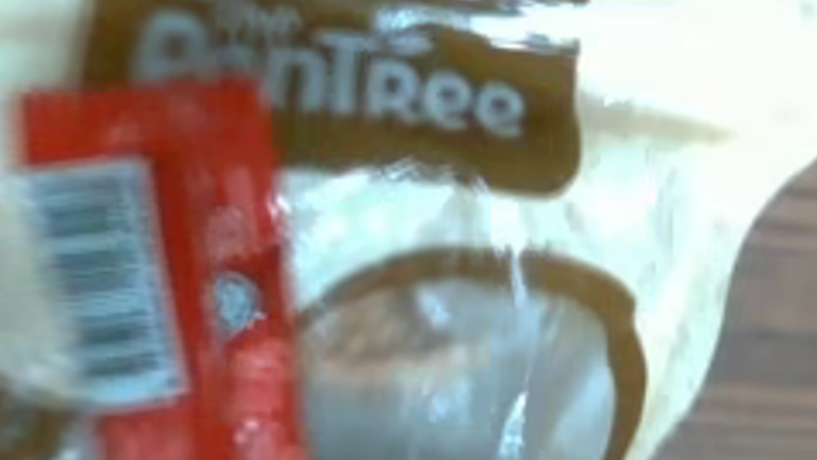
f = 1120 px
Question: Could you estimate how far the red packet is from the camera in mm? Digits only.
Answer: 146

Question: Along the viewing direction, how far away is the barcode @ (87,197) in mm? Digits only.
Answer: 146

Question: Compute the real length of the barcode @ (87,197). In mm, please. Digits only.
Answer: 33

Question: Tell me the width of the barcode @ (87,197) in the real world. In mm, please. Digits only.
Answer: 14

